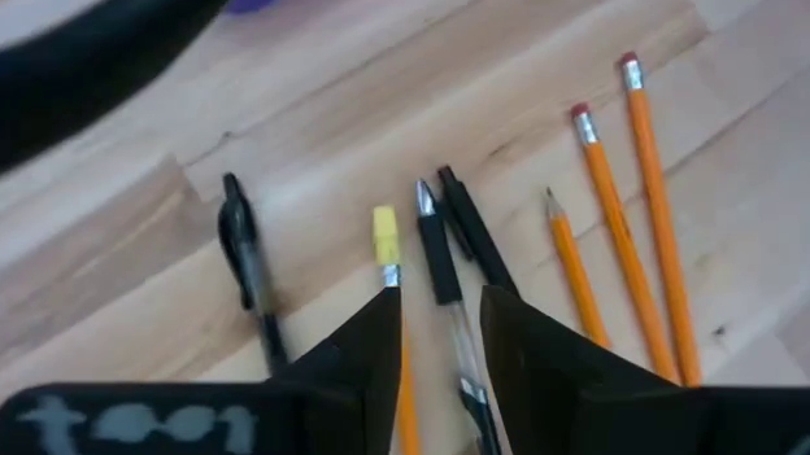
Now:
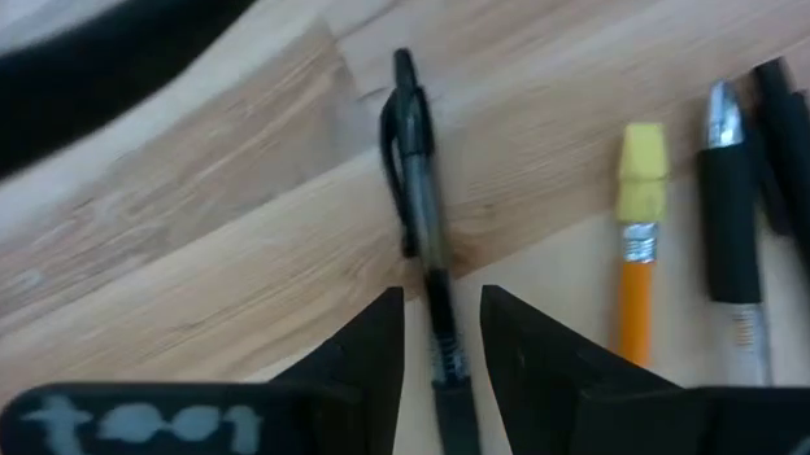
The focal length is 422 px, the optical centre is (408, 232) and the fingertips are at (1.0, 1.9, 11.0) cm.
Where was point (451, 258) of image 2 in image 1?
[276, 307]
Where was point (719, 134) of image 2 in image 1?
[424, 208]
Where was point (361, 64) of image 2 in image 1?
[201, 184]
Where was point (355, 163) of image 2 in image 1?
[203, 251]
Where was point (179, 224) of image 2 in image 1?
[61, 313]
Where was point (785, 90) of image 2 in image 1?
[454, 180]
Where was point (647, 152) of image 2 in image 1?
[386, 222]
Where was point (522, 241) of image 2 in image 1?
[322, 288]
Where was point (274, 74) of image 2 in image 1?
[136, 195]
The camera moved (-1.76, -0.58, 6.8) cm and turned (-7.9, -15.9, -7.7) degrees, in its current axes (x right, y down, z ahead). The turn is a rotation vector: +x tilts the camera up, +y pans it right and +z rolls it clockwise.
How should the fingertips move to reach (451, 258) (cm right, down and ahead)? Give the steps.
Same point in image 1: (276, 307)
Lens distortion: small
Corrected for the turn = (276, 307) rotated by (7.9, 15.9, 7.7) degrees = (393, 236)
Parallax in x = 393 - 451 = -58 px
Pixels from centre = 393 - 408 = -15 px
Depth = (focal length * move right - pixels from centre * move ahead) / parallax = (422 * (-1.76) - (-15) * 6.8) / (-58) = (-742.72 - (-102)) / (-58) = -640.72 / (-58) = 11.0 cm
Right of the camera = (x - centre x) * depth / focal length = (451 - 408) * 11.0 / 422 = 1.1 cm
Down from the camera = (y - centre y) * depth / focal length = (258 - 232) * 11.0 / 422 = 0.7 cm
Offset = (right, down, depth) - fingertips = (1.1, 0.7, 11.0) - (1.0, 1.9, 11.0) = (0.1, -1.2, 0.0) cm
Between the fingers? maybe
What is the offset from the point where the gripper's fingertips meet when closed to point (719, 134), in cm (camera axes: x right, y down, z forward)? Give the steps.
Same point in image 1: (424, 208)
Lens distortion: small
Corrected for the turn = (424, 208) rotated by (7.9, 15.9, 7.7) degrees = (554, 157)
Parallax in x = 554 - 719 = -165 px
Pixels from centre = 554 - 408 = 146 px
Depth = (focal length * move right - pixels from centre * move ahead) / parallax = (422 * (-1.76) - 146 * 6.8) / (-165) = (-742.72 - 992.8) / (-165) = -1735.52 / (-165) = 10.5 cm
Right of the camera: about 7.9 cm
Down from the camera: about -2.5 cm
Offset = (right, down, depth) - fingertips = (7.9, -2.5, 10.5) - (1.0, 1.9, 11.0) = (6.9, -4.4, -0.5) cm
Between the fingers? no
